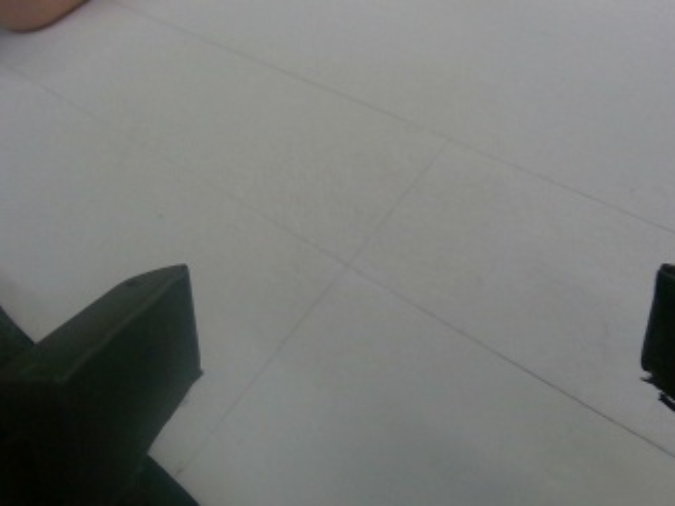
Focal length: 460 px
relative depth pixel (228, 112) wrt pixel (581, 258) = 0.089 m.
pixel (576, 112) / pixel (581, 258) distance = 0.093 m.
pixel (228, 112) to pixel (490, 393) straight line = 0.216 m.
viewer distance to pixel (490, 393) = 0.171 m.
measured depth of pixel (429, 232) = 0.214 m.
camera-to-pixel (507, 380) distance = 0.172 m.
